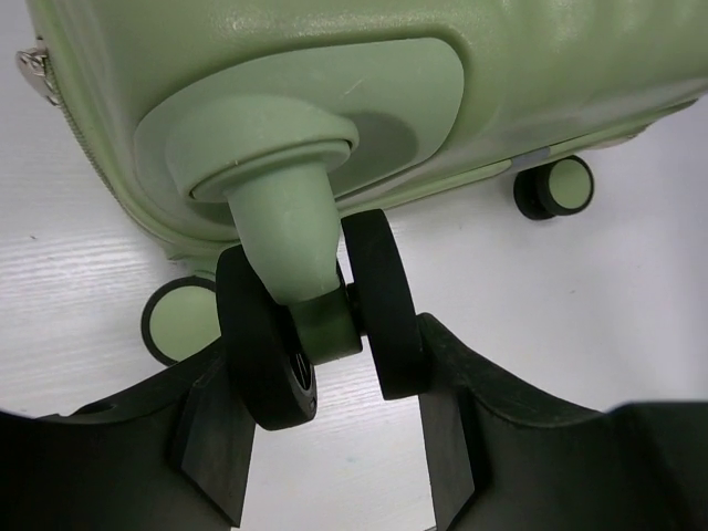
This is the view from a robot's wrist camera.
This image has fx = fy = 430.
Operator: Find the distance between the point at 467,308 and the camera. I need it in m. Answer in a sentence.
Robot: Along the camera's viewing axis, the point at 467,308 is 0.392 m out.
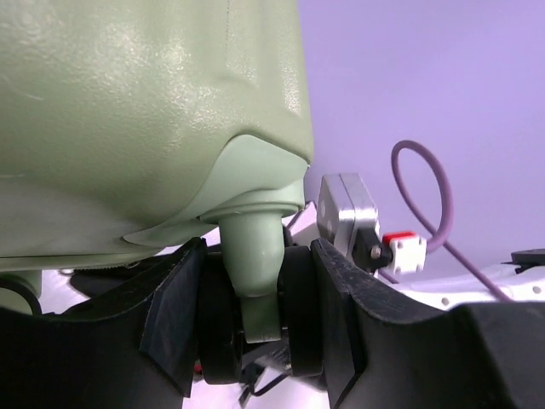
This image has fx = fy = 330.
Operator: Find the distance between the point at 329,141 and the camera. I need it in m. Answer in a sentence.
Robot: Along the camera's viewing axis, the point at 329,141 is 0.647 m out.
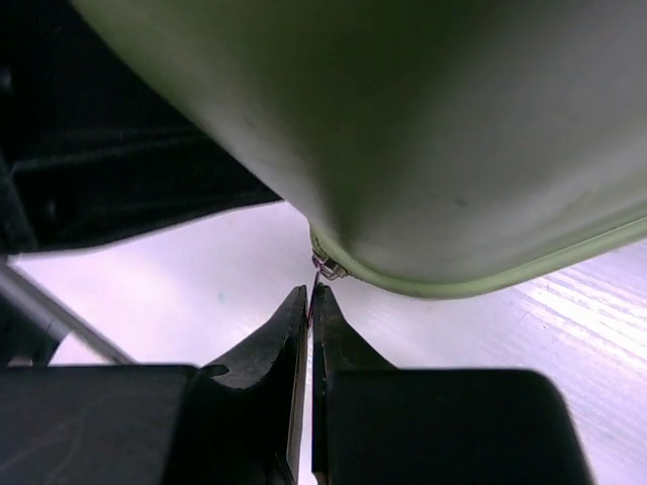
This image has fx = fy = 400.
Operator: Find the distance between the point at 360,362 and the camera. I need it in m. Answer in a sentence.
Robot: Along the camera's viewing axis, the point at 360,362 is 0.080 m out.
